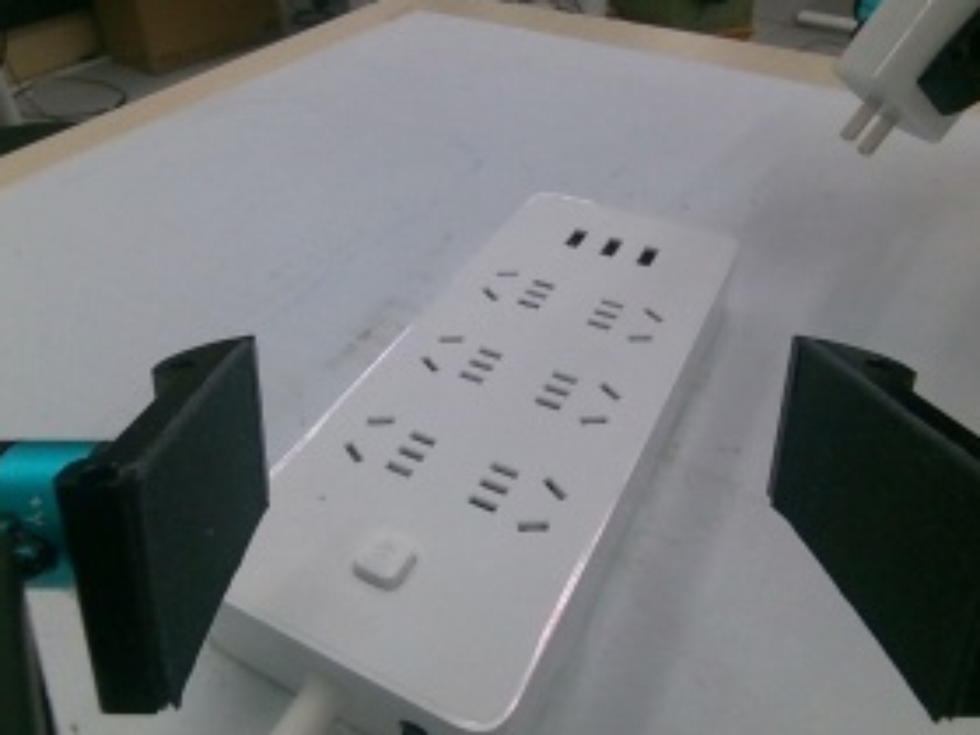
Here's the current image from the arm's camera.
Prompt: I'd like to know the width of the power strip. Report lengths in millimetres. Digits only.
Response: 86

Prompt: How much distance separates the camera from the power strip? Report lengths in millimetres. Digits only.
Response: 201

